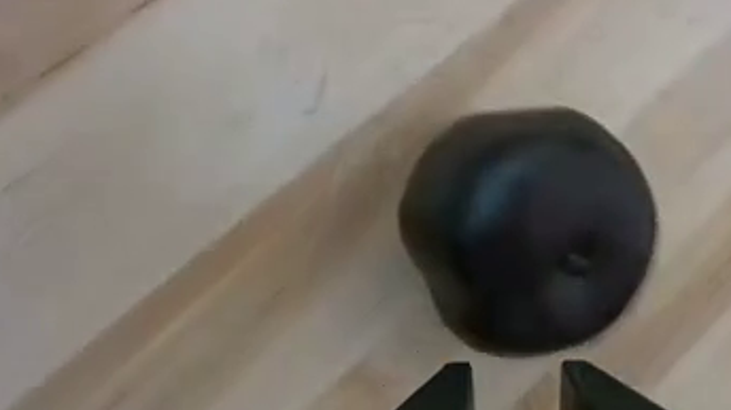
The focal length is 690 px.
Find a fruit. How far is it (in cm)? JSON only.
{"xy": [525, 202], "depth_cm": 13.3}
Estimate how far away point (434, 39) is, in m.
0.17
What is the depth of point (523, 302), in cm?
13.7
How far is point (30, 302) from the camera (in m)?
0.14
